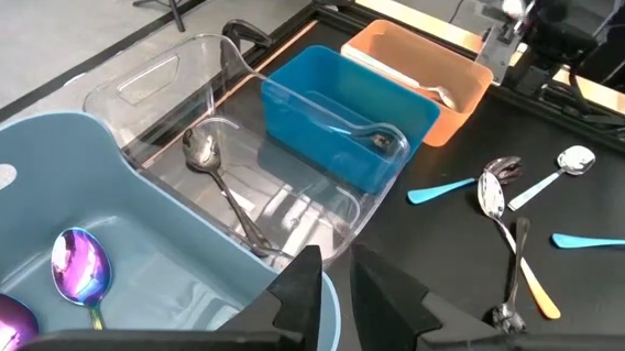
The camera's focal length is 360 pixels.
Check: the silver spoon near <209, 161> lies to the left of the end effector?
yes
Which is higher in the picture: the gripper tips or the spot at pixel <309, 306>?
the gripper tips
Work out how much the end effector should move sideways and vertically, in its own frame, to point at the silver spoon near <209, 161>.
left by 11.3 cm; down by 4.3 cm
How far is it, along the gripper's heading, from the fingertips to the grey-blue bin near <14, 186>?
about 15.7 cm
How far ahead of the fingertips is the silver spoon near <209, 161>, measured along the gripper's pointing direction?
about 29.2 cm
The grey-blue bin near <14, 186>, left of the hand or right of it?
left
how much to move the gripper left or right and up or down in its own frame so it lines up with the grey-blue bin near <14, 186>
left by 22.8 cm; down by 2.8 cm
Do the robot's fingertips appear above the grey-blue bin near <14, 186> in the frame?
no
